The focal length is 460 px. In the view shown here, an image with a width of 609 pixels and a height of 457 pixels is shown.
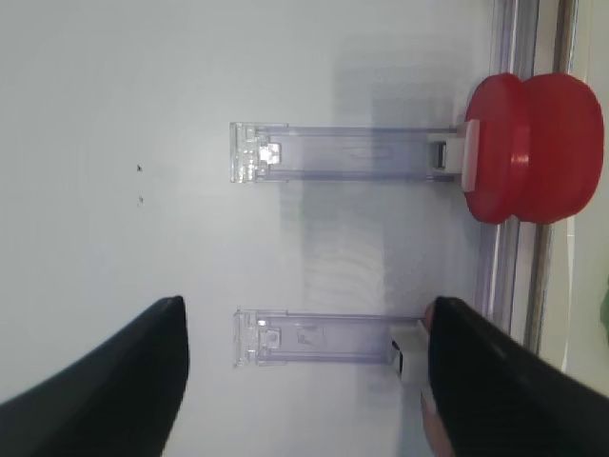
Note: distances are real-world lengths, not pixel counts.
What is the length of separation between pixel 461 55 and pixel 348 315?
186 millimetres

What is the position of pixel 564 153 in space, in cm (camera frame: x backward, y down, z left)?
(-22.9, -2.6, -12.6)

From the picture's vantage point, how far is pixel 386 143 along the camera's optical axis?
30.4 centimetres

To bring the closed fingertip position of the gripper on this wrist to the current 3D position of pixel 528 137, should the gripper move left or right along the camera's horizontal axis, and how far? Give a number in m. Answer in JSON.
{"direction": "right", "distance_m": 0.103}

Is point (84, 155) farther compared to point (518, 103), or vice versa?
point (84, 155)

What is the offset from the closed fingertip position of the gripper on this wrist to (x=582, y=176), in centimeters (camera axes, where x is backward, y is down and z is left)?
(-10.4, -4.3, -13.1)

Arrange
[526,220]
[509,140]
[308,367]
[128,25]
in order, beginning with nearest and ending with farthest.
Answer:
[509,140]
[526,220]
[128,25]
[308,367]

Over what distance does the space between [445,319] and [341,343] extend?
232 mm

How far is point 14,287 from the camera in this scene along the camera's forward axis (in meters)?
0.322

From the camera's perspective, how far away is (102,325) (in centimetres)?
32.6

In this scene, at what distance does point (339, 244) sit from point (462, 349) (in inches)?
8.61

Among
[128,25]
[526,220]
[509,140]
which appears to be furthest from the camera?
[128,25]

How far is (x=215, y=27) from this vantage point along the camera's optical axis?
0.964 ft

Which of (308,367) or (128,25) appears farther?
(308,367)

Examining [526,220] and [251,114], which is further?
[251,114]

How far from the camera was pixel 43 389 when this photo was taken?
3.00 inches

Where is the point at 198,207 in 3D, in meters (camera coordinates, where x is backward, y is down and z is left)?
(-0.312, 0.000, 0.072)

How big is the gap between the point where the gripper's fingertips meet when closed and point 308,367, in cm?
22.5

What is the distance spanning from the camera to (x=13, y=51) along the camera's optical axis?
0.977 ft

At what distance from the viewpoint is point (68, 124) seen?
0.999 feet

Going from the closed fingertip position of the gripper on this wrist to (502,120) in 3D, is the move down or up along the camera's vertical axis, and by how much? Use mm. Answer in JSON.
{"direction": "up", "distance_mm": 70}

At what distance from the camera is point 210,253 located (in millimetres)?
317

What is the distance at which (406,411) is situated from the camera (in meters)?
0.334

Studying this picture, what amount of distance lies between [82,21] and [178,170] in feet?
0.356

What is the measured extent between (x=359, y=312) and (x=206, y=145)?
0.154 metres

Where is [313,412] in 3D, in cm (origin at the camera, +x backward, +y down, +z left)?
(-33.5, 14.6, -0.6)

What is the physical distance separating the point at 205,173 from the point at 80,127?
85 millimetres
